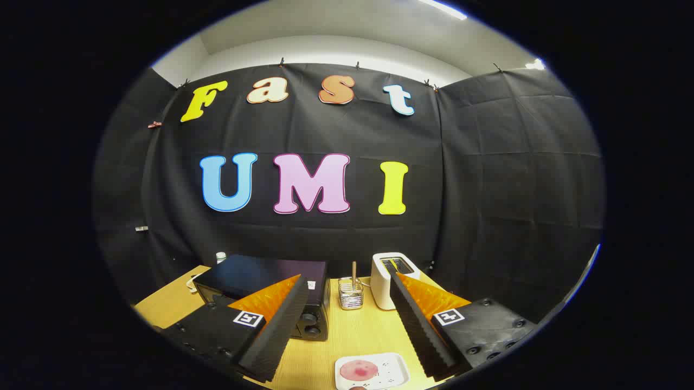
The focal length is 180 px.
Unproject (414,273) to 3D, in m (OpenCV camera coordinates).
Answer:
(0.181, 0.234, 0.450)

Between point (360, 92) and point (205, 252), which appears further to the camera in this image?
point (360, 92)

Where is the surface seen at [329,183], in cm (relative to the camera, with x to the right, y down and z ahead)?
(-10.2, -10.0, 83.7)

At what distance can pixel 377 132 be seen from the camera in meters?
0.889

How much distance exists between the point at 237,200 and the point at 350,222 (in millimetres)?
579

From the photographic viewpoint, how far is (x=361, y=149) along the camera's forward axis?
871mm

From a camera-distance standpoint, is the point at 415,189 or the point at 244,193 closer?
the point at 244,193

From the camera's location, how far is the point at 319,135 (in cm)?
82.0

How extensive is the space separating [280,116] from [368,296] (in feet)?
3.366

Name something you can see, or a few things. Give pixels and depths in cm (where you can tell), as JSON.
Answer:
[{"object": "white pop-up toaster", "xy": [384, 279], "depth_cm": 45.7}, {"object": "pinkish round food slice", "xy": [358, 370]}, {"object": "pale wooden counter", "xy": [358, 330], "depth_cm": 36.7}, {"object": "black box-shaped toaster oven", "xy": [260, 279], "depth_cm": 34.8}, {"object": "clear holder", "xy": [351, 293]}, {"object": "white square plate", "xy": [398, 369]}]

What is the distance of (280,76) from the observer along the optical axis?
29.46 inches

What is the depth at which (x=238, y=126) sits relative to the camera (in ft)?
2.355

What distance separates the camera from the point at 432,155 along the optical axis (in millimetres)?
974

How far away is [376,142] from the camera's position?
2.917 feet

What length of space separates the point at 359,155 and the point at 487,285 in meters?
1.086

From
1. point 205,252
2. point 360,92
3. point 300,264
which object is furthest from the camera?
point 360,92

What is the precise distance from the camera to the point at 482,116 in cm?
70.0

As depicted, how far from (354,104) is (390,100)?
0.242m
